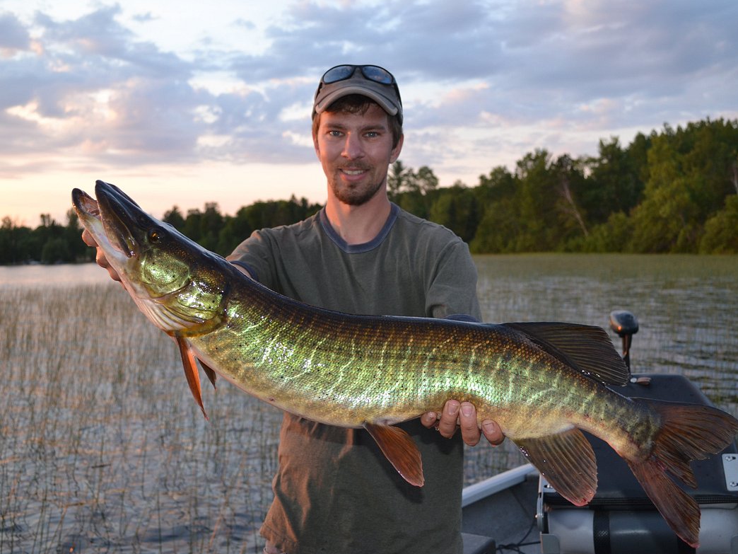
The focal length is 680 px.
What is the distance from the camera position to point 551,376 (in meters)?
2.32

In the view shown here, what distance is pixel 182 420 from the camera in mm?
9232

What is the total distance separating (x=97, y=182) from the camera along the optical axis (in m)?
2.40

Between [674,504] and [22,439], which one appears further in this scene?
[22,439]

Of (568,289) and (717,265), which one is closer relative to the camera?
(568,289)

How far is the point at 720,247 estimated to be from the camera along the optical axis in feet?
158

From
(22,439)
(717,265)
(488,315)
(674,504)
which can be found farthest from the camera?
(717,265)

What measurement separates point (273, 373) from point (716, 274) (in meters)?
30.6

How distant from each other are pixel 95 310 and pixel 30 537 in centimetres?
1409

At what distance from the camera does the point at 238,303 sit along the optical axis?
2.33m

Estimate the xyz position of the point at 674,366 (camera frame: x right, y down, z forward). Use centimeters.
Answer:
(515, 150, 1137)

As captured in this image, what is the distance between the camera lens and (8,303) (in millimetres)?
20261

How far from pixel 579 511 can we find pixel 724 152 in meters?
59.5

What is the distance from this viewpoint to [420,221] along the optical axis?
279 centimetres

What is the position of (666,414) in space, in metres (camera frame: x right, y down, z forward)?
(1.04, 0.48, 2.35)

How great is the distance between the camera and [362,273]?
2.69m

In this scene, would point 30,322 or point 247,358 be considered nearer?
point 247,358

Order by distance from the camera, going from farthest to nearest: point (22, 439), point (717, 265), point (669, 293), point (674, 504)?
1. point (717, 265)
2. point (669, 293)
3. point (22, 439)
4. point (674, 504)

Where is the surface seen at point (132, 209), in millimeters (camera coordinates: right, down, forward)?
(-827, -237, 2397)

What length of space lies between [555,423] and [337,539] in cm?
86

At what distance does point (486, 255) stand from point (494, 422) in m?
70.4

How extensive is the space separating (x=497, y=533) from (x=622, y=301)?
16.3 metres

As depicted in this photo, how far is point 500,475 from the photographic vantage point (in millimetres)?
5296
